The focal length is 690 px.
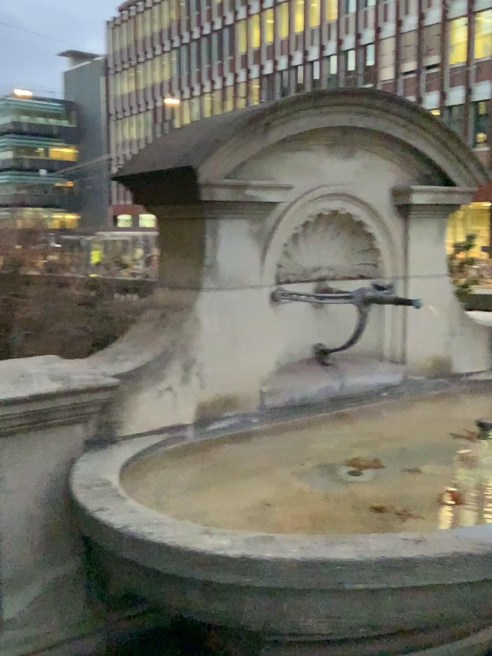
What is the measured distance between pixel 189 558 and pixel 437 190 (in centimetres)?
245

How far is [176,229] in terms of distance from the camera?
2.89 m

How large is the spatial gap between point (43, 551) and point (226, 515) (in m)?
0.82

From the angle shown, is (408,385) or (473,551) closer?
(473,551)

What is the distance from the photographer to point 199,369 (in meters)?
2.90

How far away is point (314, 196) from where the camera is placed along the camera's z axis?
10.5 ft

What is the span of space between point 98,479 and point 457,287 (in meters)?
2.38

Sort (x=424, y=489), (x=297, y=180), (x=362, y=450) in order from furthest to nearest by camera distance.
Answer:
(x=424, y=489) → (x=362, y=450) → (x=297, y=180)

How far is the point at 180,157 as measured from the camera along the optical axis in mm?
2696

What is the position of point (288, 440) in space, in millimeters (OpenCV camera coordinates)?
(193, 522, 3267)

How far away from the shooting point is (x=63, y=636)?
2604 millimetres

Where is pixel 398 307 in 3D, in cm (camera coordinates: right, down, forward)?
(78, -11, 359)

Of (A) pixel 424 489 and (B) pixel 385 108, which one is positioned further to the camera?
(A) pixel 424 489

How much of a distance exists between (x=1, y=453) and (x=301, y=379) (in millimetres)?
1431

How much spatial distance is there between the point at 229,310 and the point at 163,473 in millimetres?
726

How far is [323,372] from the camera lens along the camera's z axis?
11.1ft

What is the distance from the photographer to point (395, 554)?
1.84 m

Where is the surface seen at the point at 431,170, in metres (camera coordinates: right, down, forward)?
(0.94, -0.80, 3.52)

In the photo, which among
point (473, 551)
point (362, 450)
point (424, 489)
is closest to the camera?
point (473, 551)

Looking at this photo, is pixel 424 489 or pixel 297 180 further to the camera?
pixel 424 489

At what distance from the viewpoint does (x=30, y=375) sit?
8.15 feet

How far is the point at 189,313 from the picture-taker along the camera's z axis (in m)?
2.86

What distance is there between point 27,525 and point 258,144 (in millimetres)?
1754
